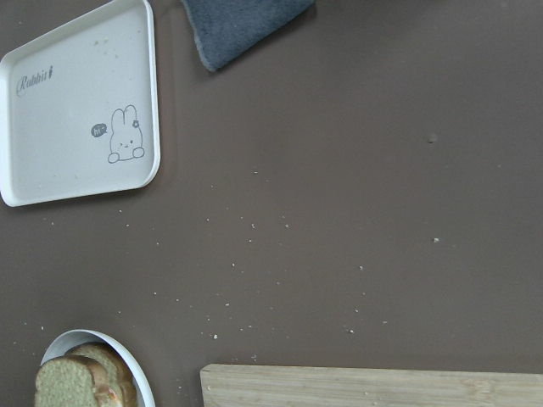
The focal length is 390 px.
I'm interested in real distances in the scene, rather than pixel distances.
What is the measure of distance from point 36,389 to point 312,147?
41.8cm

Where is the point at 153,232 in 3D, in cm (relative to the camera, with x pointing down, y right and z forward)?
(3.4, -13.3, 43.7)

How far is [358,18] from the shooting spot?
0.328m

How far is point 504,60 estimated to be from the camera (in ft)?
0.908

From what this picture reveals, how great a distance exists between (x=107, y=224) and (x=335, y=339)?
30.3 cm

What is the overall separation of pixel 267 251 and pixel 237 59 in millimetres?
189

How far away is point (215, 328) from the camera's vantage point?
0.395 metres

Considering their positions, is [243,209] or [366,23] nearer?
[366,23]

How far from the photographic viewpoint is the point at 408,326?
30.6 cm

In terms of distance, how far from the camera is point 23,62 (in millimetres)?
562

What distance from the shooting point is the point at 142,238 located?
44.5 cm

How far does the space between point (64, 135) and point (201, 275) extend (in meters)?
0.280

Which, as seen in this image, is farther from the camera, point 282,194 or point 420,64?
point 282,194

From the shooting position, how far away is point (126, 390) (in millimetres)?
434

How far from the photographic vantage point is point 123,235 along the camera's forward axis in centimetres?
46.0

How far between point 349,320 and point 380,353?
0.034m

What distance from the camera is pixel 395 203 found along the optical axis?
12.26 inches

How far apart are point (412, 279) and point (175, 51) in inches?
13.05

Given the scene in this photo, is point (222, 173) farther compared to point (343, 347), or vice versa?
point (222, 173)

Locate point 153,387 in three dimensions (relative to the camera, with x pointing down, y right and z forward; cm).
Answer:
(20.5, -13.2, 43.5)

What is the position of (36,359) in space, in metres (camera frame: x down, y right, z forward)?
(0.217, -0.326, 0.540)

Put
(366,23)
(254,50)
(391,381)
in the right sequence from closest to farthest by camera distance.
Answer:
(391,381) → (366,23) → (254,50)

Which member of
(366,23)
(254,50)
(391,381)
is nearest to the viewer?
(391,381)
